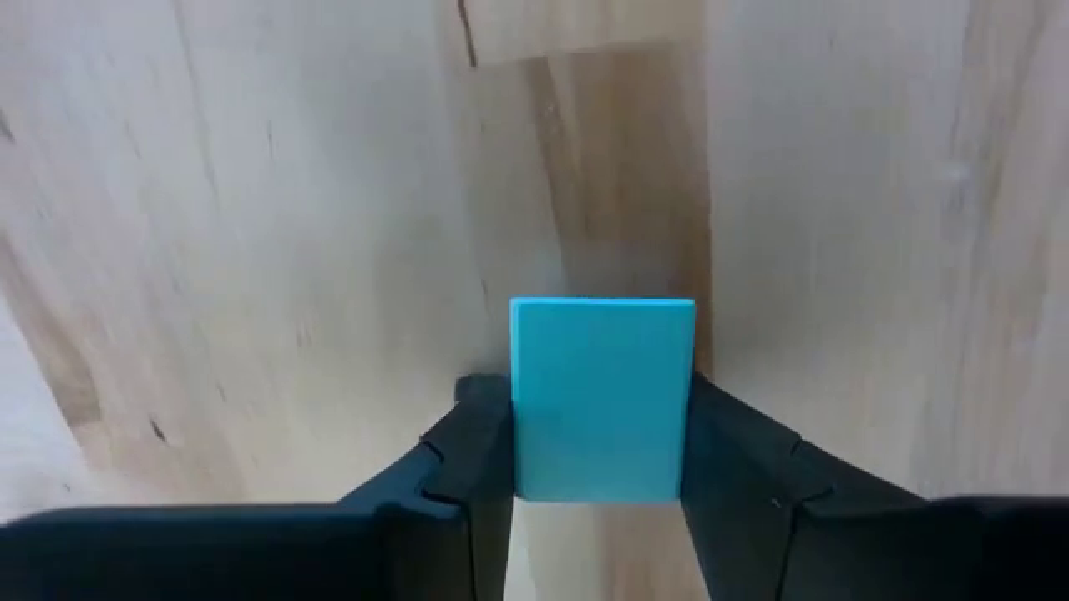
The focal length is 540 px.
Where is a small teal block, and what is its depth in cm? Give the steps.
Position in the image: (603, 349)
Edges: (602, 299), (602, 501)
Size in pixels = 501 - 299 = 202 px
True size ≈ 3.4 cm
Depth = focal length × true size / size in pixels = 540 × 3.4 / 202 = 9.1 cm
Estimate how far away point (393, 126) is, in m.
0.090
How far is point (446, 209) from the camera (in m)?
0.095
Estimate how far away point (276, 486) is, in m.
0.112
